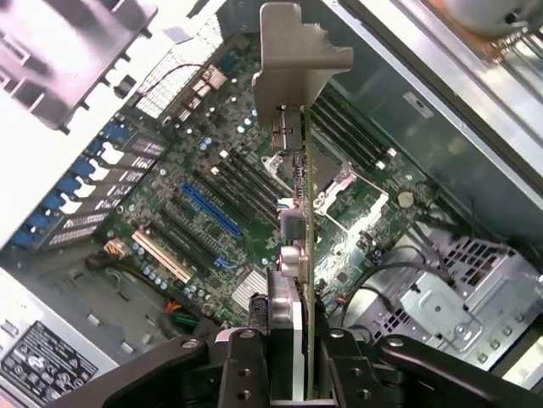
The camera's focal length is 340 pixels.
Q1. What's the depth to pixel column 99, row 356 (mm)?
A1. The depth is 267 millimeters.

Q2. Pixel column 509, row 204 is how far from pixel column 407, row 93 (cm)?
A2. Roughly 14.2 centimeters.

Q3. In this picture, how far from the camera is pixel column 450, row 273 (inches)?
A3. 15.4 inches.

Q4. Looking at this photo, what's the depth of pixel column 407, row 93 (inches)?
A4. Maybe 10.9 inches.

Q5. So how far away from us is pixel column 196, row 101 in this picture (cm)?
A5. Pixel column 196, row 101 sits about 38.4 centimeters away.

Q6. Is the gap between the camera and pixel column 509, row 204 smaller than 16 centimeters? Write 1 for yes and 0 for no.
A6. 0

